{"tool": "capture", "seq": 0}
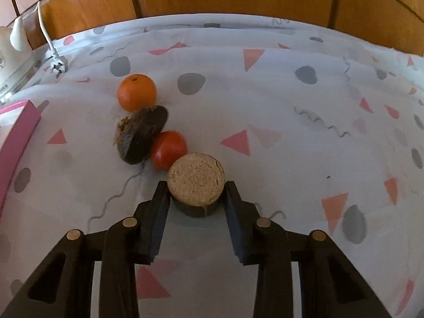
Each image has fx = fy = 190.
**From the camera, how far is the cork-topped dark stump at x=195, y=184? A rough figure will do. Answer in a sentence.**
I'd estimate 4 inches.

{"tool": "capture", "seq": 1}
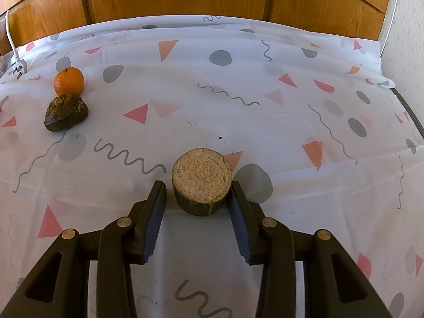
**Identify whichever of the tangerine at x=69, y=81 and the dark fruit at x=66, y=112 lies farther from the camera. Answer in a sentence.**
That would be the tangerine.

